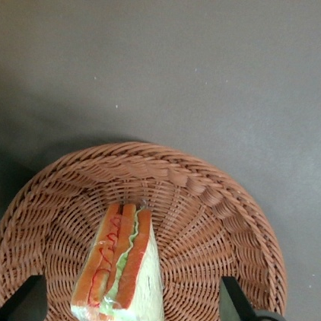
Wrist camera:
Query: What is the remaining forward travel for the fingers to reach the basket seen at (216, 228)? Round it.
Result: 0.15 meters
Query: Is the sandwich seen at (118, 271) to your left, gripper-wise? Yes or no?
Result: Yes
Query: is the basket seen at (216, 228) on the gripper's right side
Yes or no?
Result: Yes
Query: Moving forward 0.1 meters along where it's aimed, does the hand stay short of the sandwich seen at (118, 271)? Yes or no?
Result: No
